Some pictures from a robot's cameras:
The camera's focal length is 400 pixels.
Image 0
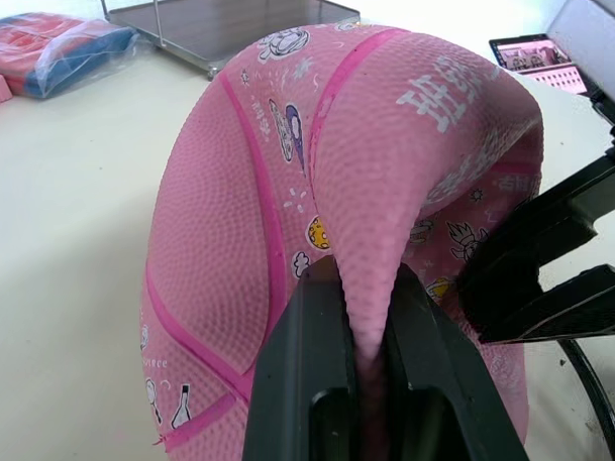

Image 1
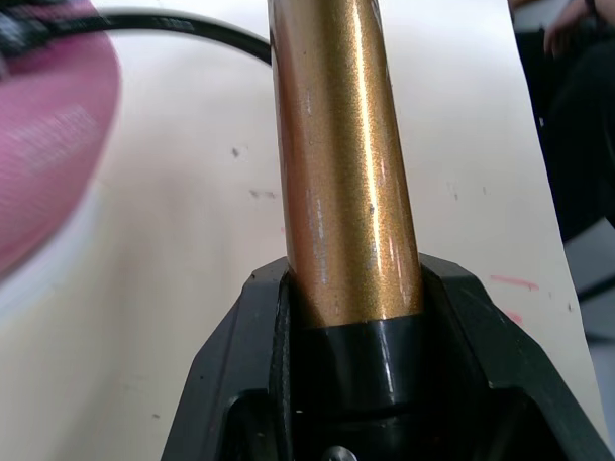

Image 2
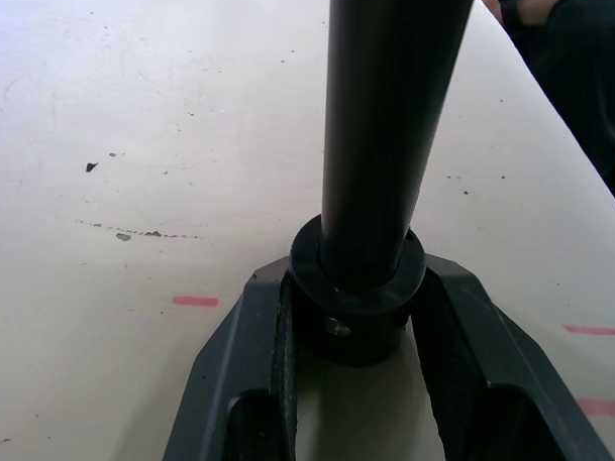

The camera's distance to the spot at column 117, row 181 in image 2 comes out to 12.8 cm.
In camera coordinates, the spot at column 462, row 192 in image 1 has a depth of 21.3 cm.
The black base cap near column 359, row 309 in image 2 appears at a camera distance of 7.1 cm.
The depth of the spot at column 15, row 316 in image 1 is 15.3 cm.
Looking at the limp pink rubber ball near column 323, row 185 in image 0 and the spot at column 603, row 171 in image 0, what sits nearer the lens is the limp pink rubber ball near column 323, row 185 in image 0.
